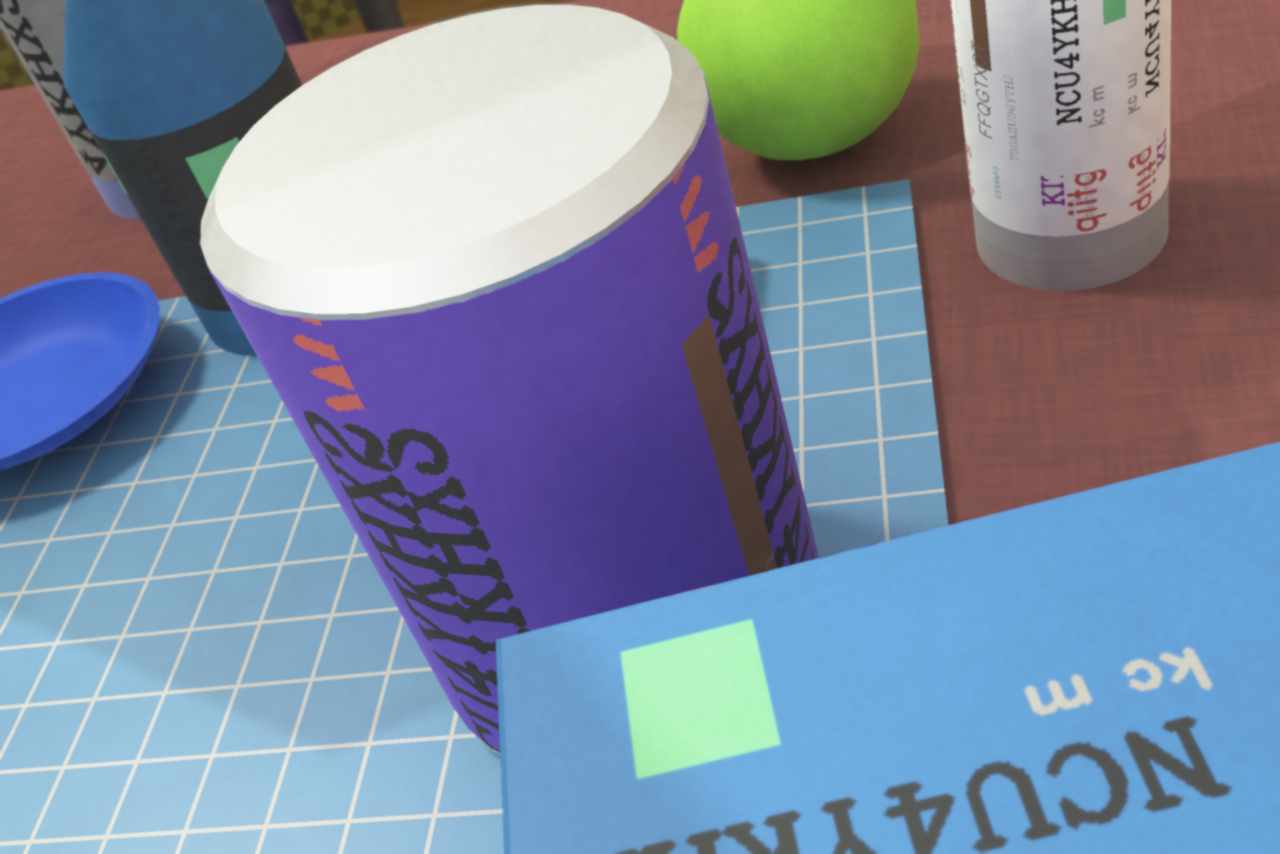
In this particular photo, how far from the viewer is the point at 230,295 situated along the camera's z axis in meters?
0.181

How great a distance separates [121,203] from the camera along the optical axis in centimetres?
43.9

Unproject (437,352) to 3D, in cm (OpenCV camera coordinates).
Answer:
(-2.5, -0.9, 17.1)

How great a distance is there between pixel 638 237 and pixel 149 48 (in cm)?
18.5

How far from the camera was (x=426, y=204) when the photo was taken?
0.574 ft

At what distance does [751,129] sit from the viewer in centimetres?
34.3

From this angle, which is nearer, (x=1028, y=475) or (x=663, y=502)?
(x=663, y=502)

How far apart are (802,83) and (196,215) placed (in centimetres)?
14.9

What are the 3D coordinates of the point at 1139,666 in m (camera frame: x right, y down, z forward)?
(0.043, 0.021, 0.119)

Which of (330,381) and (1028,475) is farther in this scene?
(1028,475)

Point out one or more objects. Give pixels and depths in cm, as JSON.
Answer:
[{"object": "can", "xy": [515, 326], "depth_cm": 17.0}]

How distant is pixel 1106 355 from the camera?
28.8 cm

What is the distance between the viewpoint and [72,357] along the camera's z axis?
376 millimetres

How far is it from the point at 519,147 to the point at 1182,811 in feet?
0.375

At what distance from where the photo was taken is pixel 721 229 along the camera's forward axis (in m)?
0.190

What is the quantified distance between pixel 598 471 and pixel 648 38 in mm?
62

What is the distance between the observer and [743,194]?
0.366 m

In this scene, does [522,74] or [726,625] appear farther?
[522,74]
